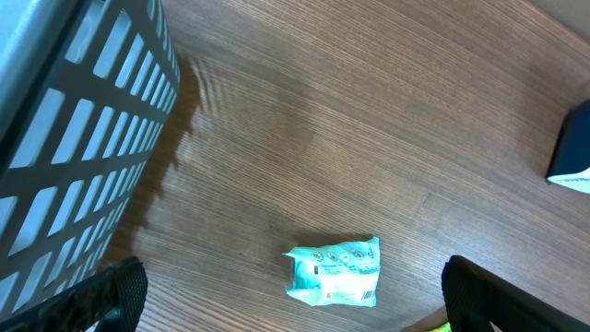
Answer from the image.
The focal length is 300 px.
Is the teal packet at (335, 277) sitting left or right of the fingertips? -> Right.
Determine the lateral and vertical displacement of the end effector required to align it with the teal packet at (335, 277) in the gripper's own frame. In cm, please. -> Right: 4.1 cm and down: 16.8 cm.
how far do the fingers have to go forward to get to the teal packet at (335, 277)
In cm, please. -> ~15.8 cm.
